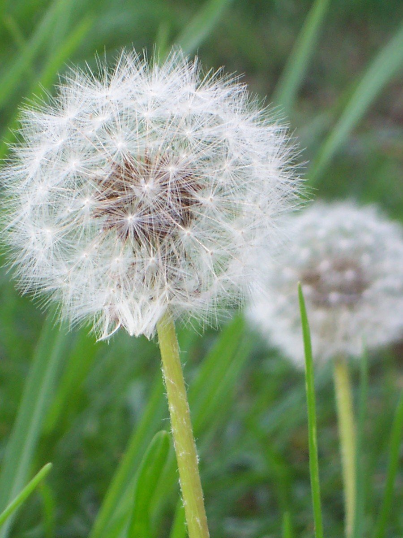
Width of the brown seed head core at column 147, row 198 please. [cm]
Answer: roughly 1.5 centimetres
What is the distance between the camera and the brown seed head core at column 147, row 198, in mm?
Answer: roughly 145 millimetres
